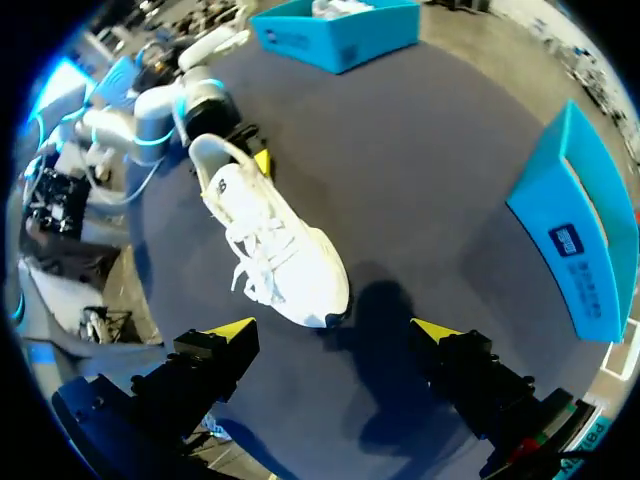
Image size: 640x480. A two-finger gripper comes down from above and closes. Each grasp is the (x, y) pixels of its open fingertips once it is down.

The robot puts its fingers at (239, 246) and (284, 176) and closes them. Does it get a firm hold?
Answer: No

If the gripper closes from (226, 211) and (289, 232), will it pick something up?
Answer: No

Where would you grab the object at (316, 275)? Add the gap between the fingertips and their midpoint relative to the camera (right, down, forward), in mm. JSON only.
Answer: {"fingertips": [[224, 241], [287, 197]], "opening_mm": 90, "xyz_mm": [-87, -28, 218]}

